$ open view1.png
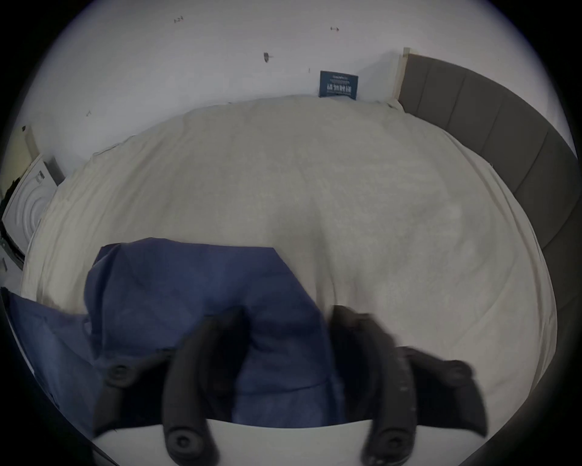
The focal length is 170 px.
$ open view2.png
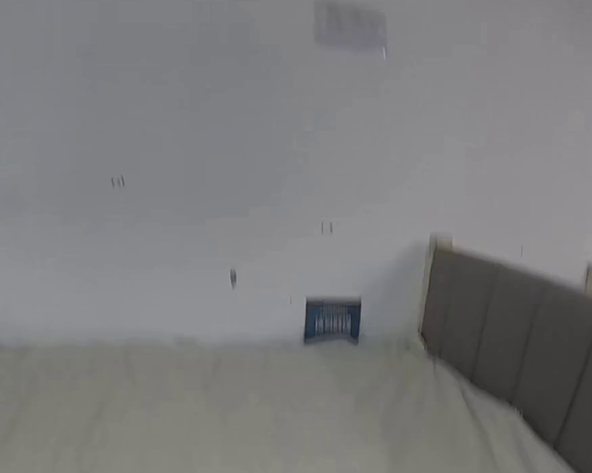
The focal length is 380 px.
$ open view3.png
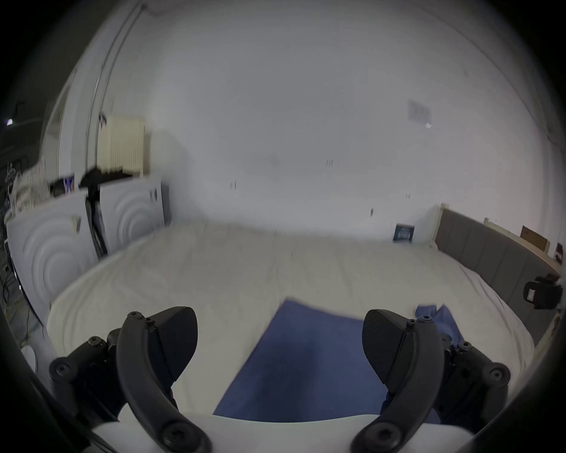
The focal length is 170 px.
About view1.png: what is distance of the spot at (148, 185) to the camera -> About 18.0 centimetres.
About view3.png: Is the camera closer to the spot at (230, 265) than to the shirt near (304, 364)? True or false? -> False.
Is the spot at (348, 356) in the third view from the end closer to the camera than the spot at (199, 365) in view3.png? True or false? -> True.
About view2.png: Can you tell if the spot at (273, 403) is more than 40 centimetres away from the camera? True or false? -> True.
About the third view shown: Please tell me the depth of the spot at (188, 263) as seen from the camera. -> About 62.9 centimetres.
